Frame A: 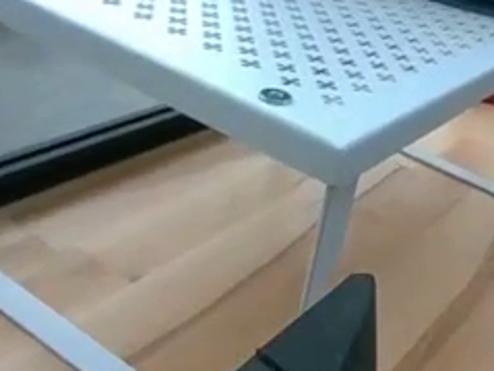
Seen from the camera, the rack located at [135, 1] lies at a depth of 24 centimetres.
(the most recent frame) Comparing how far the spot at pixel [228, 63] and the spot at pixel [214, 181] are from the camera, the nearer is the spot at pixel [228, 63].
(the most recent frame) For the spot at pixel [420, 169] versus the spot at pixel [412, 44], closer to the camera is the spot at pixel [412, 44].
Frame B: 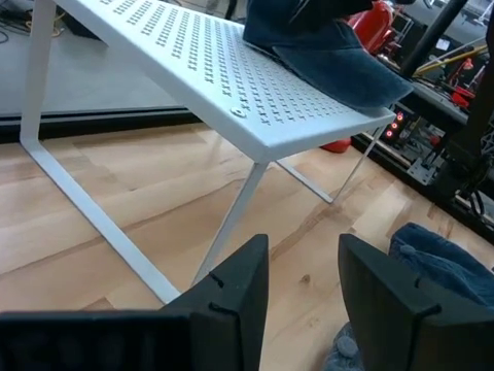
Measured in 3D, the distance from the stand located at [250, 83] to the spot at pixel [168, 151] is 21 centimetres.
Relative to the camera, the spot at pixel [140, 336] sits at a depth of 4 centimetres.
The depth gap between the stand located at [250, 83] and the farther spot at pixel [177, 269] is 4 centimetres.
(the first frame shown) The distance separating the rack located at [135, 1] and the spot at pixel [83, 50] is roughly 3 centimetres.
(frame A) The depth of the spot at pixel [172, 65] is 20 centimetres.
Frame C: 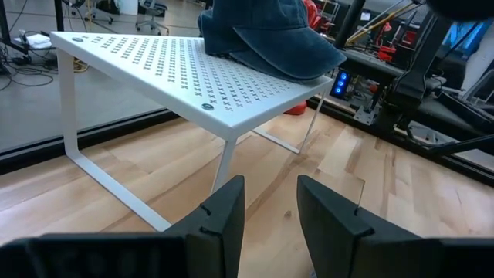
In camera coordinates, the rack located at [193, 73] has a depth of 24 centimetres.
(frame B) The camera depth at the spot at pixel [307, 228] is 40 centimetres.
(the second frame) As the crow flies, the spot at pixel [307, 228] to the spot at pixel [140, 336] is 38 centimetres.
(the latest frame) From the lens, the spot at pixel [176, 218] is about 28 centimetres away.
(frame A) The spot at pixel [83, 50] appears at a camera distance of 22 centimetres.
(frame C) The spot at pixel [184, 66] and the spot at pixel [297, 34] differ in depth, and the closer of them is the spot at pixel [184, 66].
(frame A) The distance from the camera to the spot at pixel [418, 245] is 40 centimetres.
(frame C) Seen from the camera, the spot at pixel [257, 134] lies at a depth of 52 centimetres.
